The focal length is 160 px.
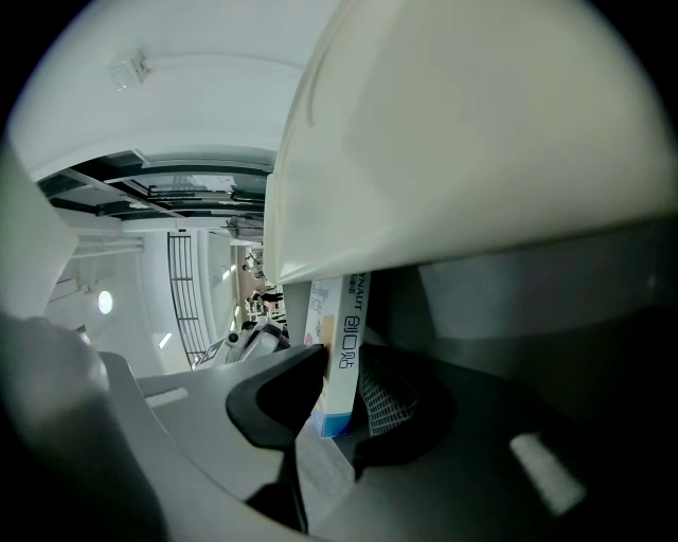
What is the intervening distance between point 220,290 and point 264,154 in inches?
181.48

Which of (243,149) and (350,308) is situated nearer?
(350,308)

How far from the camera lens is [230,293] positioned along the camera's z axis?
427.6 centimetres

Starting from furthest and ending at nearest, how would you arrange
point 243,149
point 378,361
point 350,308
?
point 243,149
point 350,308
point 378,361

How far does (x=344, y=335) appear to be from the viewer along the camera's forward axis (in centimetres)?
9.9

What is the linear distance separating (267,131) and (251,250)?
437.4 cm

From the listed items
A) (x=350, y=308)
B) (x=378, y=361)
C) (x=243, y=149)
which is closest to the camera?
(x=378, y=361)

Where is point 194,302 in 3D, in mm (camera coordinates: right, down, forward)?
(-4122, 974, 3508)

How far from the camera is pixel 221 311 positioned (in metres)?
4.056

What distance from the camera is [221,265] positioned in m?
4.208

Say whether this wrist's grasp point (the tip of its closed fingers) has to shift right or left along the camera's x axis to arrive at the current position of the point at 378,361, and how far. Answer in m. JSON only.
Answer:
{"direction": "right", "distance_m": 0.027}

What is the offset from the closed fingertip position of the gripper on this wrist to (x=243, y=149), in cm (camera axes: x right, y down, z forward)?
(-76.2, -97.4, 86.1)

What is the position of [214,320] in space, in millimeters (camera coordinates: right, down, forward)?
(-3741, 1554, 3874)

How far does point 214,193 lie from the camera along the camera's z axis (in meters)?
1.652

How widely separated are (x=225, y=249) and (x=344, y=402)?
18.007 ft

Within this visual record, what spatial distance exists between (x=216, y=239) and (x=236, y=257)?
877 millimetres

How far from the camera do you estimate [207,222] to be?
298.3cm

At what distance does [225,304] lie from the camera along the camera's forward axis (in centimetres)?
414.6

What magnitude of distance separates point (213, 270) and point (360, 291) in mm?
5543

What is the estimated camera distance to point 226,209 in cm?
240.0

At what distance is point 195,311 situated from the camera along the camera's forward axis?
11.533ft

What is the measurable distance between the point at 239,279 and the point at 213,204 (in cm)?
266.0

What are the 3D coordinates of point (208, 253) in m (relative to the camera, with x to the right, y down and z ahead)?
(-3.801, -0.400, 3.790)

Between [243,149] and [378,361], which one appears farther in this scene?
[243,149]

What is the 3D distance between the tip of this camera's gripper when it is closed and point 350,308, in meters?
0.030

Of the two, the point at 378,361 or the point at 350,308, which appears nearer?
the point at 378,361
